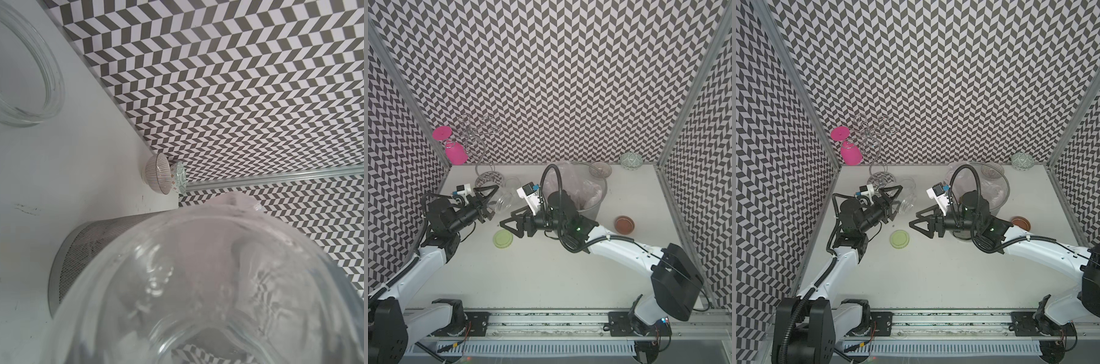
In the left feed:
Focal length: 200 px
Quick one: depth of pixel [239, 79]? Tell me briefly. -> The camera depth at pixel [239, 79] is 0.430 meters.
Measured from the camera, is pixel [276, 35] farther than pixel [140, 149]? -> nope
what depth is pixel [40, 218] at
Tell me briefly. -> Pixel [40, 218] has a depth from the camera of 0.305 meters.
